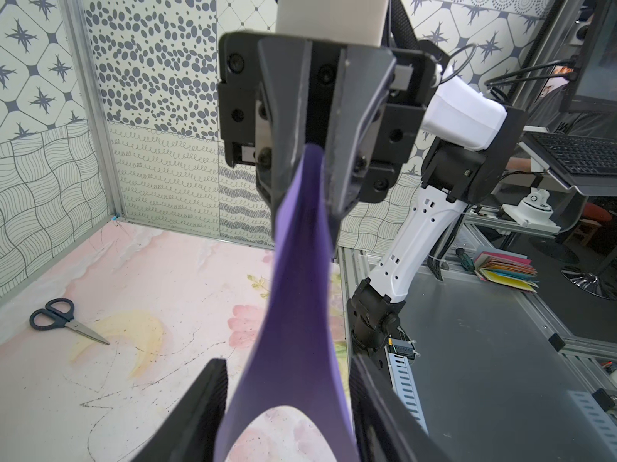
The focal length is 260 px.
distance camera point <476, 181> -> 38.8 cm.
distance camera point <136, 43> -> 58.9 cm.
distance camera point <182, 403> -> 7.0 cm.
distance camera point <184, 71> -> 61.3 cm.
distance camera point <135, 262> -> 64.0 cm.
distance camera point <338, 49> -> 10.9 cm.
